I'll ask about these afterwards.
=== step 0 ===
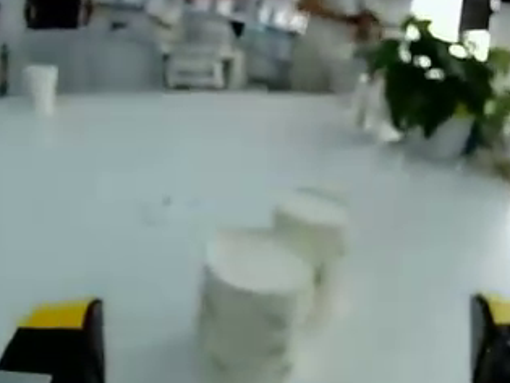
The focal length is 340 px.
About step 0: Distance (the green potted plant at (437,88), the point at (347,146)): 0.22 m
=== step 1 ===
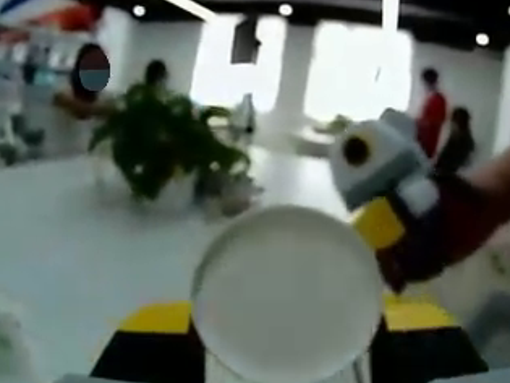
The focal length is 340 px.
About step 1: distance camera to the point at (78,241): 0.62 m
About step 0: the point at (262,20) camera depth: 4.27 m
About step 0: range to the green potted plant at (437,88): 0.58 m
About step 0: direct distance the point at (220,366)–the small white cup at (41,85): 0.65 m
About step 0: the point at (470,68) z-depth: 0.55 m
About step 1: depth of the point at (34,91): 2.48 m
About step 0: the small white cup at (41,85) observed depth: 0.58 m
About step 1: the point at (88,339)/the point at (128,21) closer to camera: The point at (88,339)
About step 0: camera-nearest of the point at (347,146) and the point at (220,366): The point at (220,366)
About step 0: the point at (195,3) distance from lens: 4.10 m
